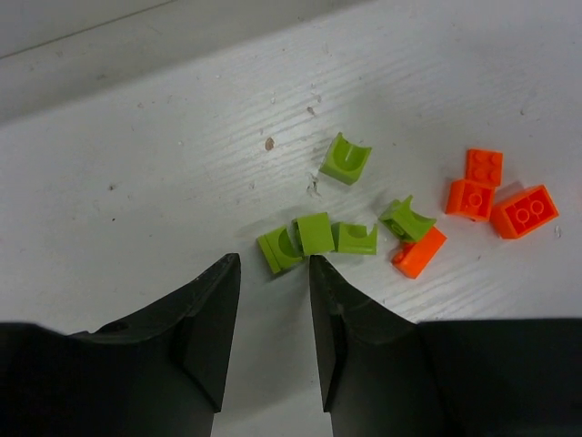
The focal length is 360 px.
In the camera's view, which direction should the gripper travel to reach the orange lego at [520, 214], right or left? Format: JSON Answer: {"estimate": "right"}
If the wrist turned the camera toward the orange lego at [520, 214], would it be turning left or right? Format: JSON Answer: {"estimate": "right"}
